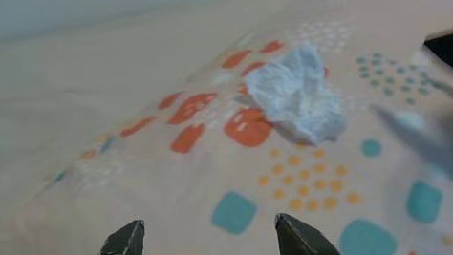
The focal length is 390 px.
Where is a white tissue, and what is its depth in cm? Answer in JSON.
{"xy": [287, 87], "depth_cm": 26.3}
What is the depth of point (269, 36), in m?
0.37
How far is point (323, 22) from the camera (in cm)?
35.1
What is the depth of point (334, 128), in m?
0.25
